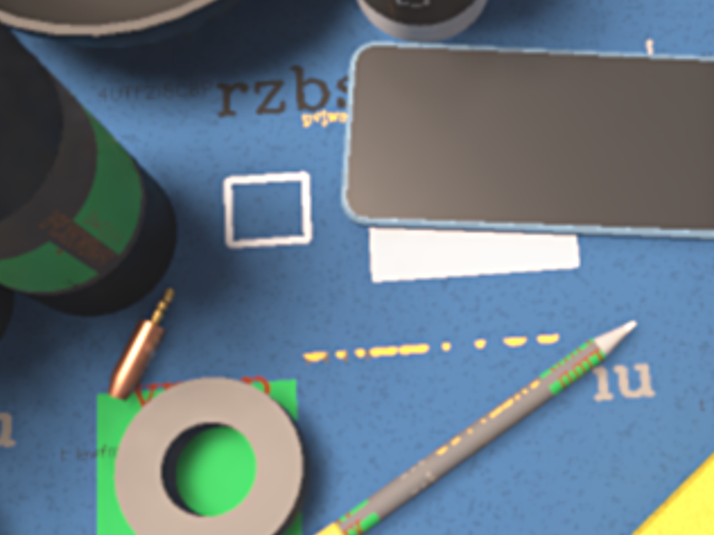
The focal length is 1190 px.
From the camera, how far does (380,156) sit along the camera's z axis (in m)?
0.442

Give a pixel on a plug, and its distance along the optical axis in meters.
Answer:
(138,353), 0.434 meters

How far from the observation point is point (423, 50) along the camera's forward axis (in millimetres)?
449

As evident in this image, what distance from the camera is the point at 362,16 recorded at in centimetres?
46.4

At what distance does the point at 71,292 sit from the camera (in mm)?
411

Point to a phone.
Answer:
[543, 143]

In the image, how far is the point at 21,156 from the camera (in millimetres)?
322

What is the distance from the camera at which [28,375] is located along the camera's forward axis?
44.7cm
